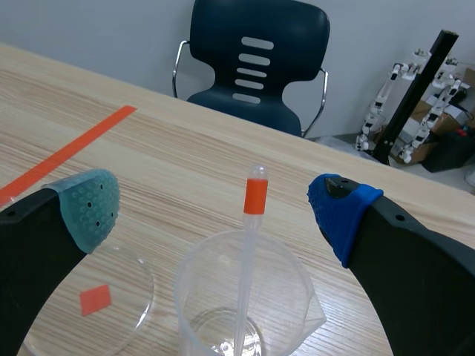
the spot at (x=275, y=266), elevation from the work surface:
82 mm
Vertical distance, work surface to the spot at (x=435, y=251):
190 mm
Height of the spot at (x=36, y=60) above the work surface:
0 mm
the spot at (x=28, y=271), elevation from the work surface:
161 mm
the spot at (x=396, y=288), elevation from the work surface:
171 mm
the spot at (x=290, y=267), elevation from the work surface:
89 mm
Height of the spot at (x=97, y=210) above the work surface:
156 mm
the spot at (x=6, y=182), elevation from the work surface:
0 mm
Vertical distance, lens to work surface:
240 mm
